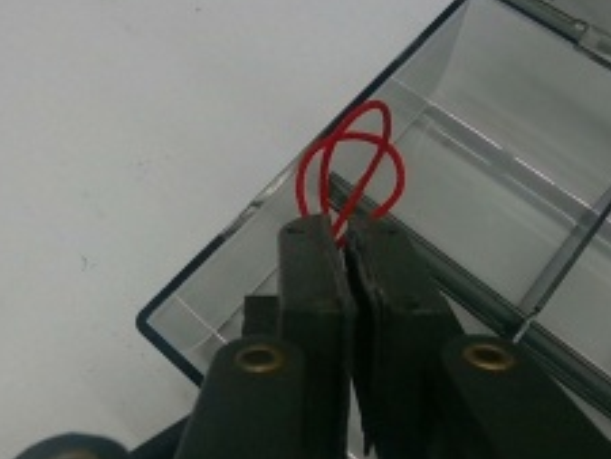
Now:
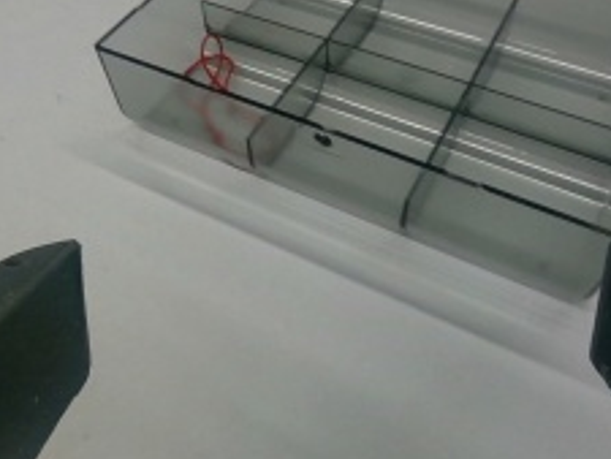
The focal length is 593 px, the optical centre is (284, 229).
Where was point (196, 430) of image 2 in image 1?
out of view
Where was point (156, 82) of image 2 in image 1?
hidden
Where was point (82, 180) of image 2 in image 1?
hidden
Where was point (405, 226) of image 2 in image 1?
out of view
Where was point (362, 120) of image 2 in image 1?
hidden
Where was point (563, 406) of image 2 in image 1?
out of view
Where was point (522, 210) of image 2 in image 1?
out of view
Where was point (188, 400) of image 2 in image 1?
out of view
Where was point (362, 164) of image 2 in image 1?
out of view
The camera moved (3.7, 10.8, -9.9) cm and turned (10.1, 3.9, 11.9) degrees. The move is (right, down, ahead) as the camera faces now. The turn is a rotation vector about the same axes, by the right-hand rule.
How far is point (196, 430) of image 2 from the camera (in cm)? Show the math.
Same point in image 1: out of view, so can't triangulate
Depth by eye ≈ 17.4 cm
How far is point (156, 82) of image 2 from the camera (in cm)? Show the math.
Same point in image 1: hidden, so can't triangulate
Depth by eye ≈ 20.4 cm
